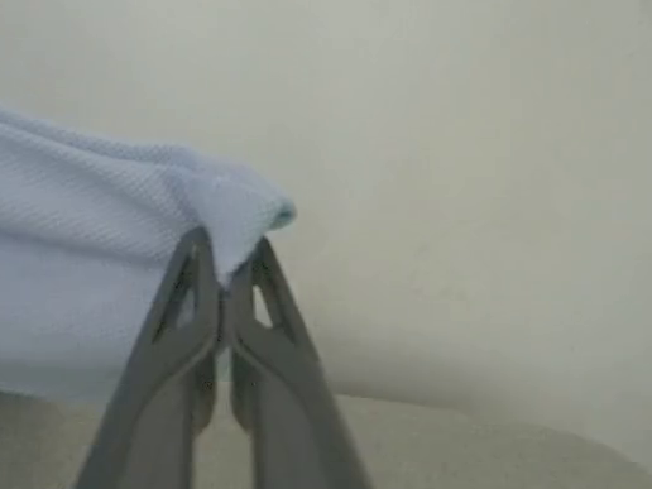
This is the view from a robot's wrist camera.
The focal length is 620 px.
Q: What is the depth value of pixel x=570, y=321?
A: Close to 18.9 inches.
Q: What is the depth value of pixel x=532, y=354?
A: Close to 19.9 inches.
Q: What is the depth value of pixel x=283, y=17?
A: Close to 10.9 inches.
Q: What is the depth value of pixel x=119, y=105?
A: Close to 11.7 inches.
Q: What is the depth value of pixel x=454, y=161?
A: Close to 14.0 inches.
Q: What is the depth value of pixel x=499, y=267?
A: Close to 16.8 inches.
